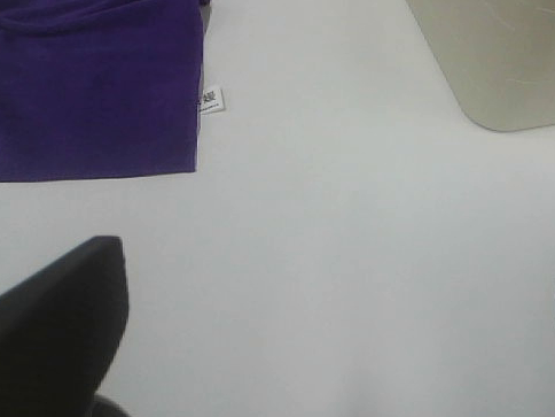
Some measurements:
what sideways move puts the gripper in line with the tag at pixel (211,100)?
About 0.095 metres to the left, I think.
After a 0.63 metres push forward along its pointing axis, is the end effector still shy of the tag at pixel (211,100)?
No.
